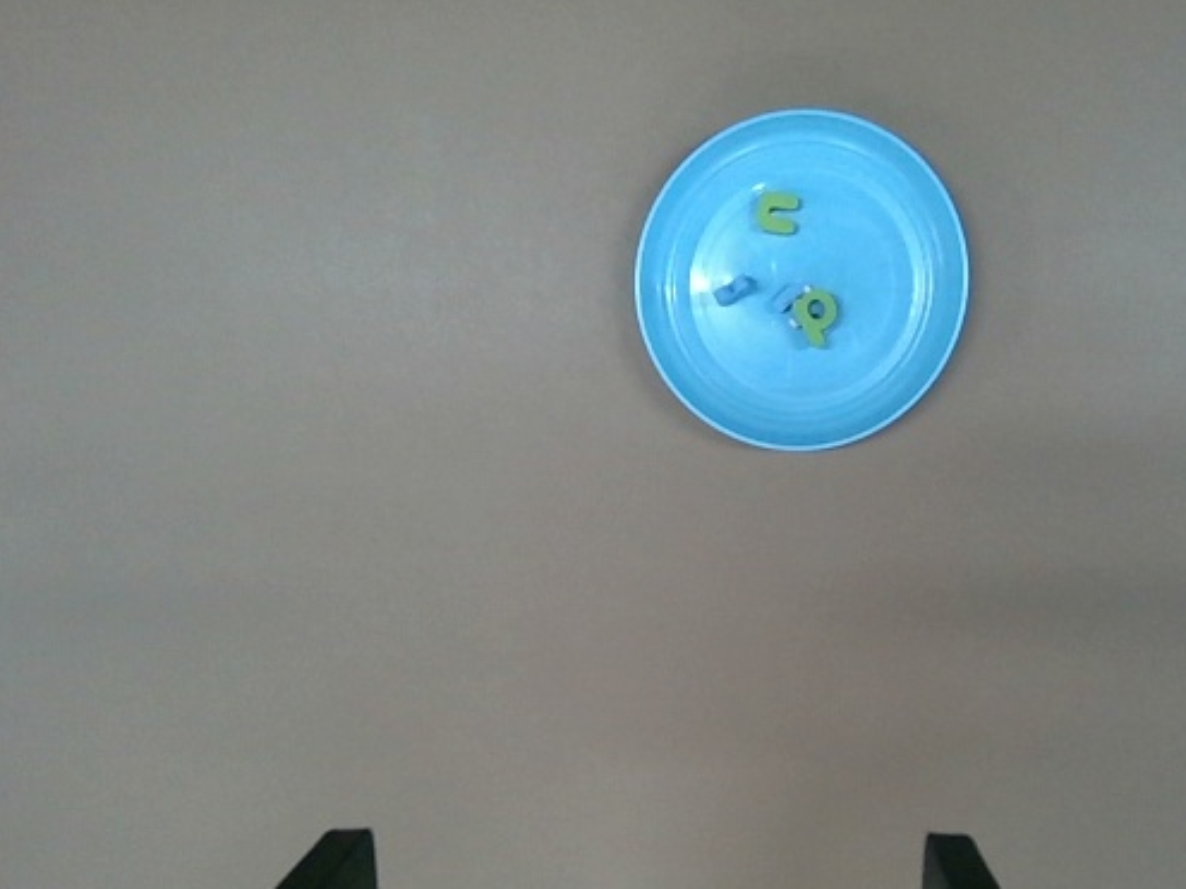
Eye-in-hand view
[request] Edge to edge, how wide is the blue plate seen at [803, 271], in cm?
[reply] 19.9 cm
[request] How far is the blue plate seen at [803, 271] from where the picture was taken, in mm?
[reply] 574 mm
